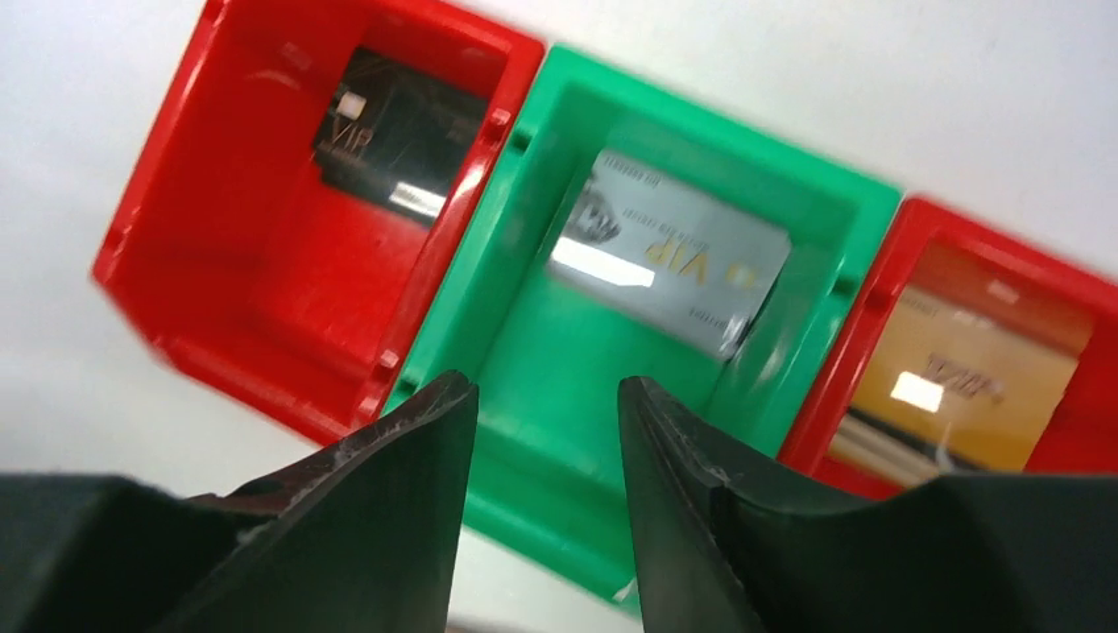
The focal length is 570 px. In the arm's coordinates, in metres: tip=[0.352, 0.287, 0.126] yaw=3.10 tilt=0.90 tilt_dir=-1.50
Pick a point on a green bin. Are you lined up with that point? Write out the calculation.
Green bin: at (537, 339)
Spot straight below the gripper: (582, 360)
Error right in the picture ≈ -0.020 m
Error up in the picture ≈ 0.009 m
Picture right, in the arm's axes = (cos(yaw), sin(yaw)) = (cos(3.10), sin(3.10)) = (-0.999, 0.042)
Picture up, in the arm's axes = (-sin(yaw), cos(yaw)) = (-0.042, -0.999)
Move = error right × picture right + error up × picture up = -0.020 × (-0.999, 0.042) + 0.009 × (-0.042, -0.999) = (0.020, -0.010) m
Target = tip + move = (0.352, 0.287) + (0.020, -0.010) = (0.372, 0.277) m
Distance to move = √(0.020² + (-0.010)²) = 0.022 m
Lined up (within 0.02 m)? 0.022 ≥ 0.02, so no
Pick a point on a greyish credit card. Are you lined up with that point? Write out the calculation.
Greyish credit card: at (669, 253)
Spot straight below the gripper: (582, 360)
Error right in the picture ≈ 0.037 m
Error up in the picture ≈ 0.046 m
Picture right, in the arm's axes = (cos(yaw), sin(yaw)) = (cos(3.10), sin(3.10)) = (-0.999, 0.042)
Picture up, in the arm's axes = (-sin(yaw), cos(yaw)) = (-0.042, -0.999)
Move = error right × picture right + error up × picture up = 0.037 × (-0.999, 0.042) + 0.046 × (-0.042, -0.999) = (-0.039, -0.044) m
Target = tip + move = (0.352, 0.287) + (-0.039, -0.044) = (0.313, 0.243) m
Distance to move = √((-0.039)² + (-0.044)²) = 0.059 m
Lined up (within 0.02 m)? 0.059 ≥ 0.02, so no
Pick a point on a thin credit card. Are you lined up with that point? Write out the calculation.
Thin credit card: at (401, 121)
Spot straight below the gripper: (582, 360)
Error right in the picture ≈ -0.079 m
Error up in the picture ≈ 0.106 m
Picture right, in the arm's axes = (cos(yaw), sin(yaw)) = (cos(3.10), sin(3.10)) = (-0.999, 0.042)
Picture up, in the arm's axes = (-sin(yaw), cos(yaw)) = (-0.042, -0.999)
Move = error right × picture right + error up × picture up = -0.079 × (-0.999, 0.042) + 0.106 × (-0.042, -0.999) = (0.074, -0.109) m
Target = tip + move = (0.352, 0.287) + (0.074, -0.109) = (0.426, 0.178) m
Distance to move = √(0.074² + (-0.109)²) = 0.132 m
Lined up (within 0.02 m)? 0.132 ≥ 0.02, so no
